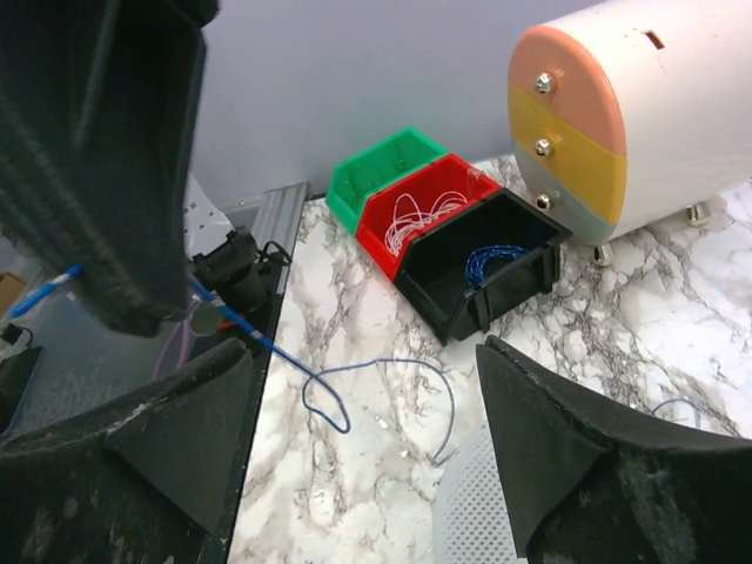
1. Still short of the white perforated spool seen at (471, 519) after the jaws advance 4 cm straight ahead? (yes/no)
no
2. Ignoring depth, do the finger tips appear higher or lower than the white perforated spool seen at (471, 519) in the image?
In the image, the finger tips appear higher than the white perforated spool seen at (471, 519).
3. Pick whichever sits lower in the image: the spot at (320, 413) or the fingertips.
The spot at (320, 413) is lower in the image.
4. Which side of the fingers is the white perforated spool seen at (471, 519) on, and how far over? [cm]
About 9 cm to the right, I think.
